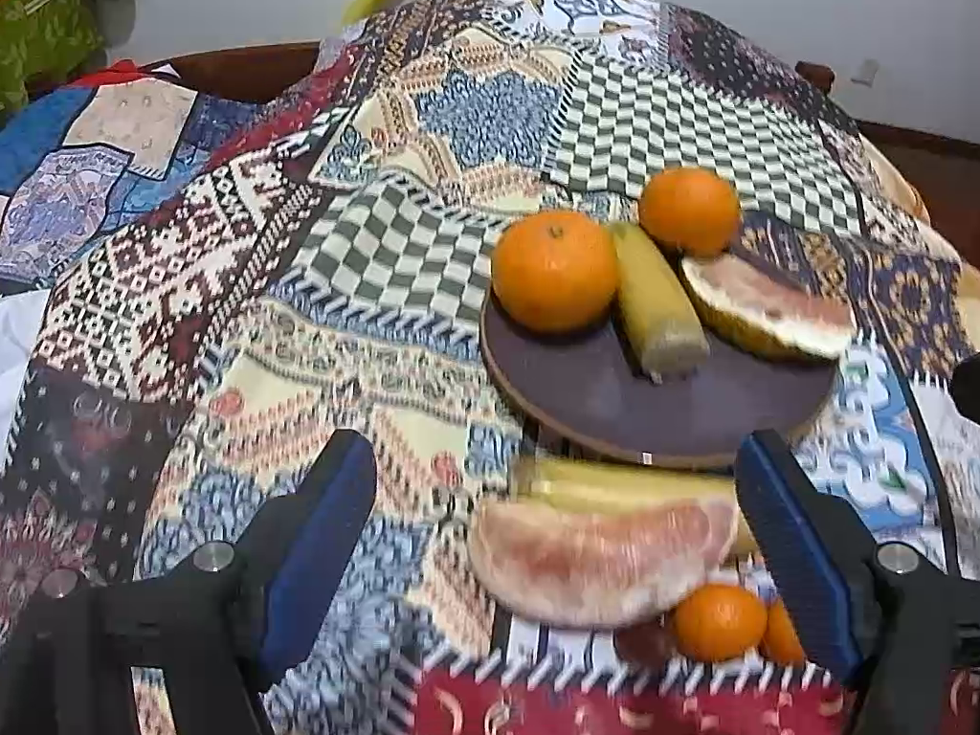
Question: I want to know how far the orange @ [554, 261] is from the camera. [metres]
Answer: 0.288 metres

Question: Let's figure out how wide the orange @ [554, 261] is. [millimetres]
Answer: 65 millimetres

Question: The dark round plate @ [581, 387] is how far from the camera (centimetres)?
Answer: 28.8 centimetres

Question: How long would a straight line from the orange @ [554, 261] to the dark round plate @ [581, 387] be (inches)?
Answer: 2.5 inches

